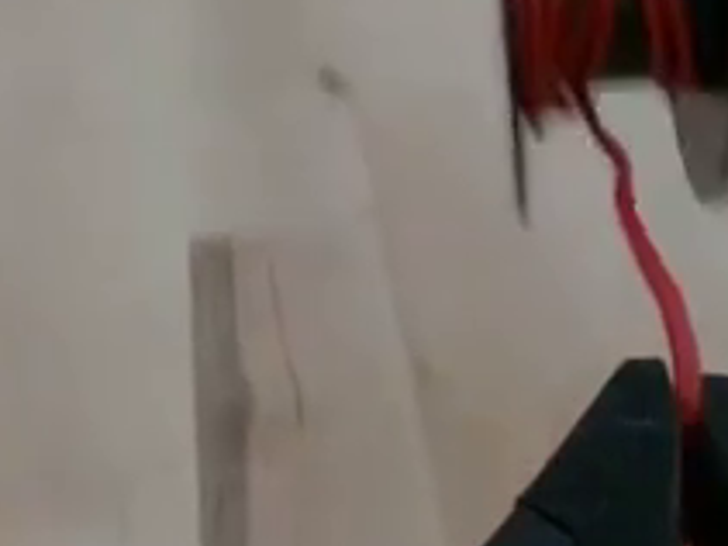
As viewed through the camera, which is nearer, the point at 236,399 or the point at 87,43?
the point at 236,399

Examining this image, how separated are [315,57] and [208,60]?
0.029m

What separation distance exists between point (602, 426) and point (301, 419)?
0.149m

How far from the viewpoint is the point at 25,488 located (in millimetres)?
225

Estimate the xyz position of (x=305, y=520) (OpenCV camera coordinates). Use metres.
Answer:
(-0.010, 0.046, 0.218)

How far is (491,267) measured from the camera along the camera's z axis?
262mm

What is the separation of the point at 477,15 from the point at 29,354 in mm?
163

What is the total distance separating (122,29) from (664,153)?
0.155 meters

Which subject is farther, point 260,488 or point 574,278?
point 574,278

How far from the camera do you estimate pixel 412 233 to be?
0.887 feet

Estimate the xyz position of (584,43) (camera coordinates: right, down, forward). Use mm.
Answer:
(34, -36, 169)

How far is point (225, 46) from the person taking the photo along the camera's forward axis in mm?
323

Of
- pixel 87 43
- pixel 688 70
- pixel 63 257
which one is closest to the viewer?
pixel 688 70

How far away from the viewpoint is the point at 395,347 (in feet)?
0.807

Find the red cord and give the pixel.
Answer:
[643, 253]

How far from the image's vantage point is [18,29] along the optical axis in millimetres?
327

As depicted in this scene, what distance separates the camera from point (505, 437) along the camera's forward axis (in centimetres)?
22.9

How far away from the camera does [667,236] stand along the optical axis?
0.268 metres
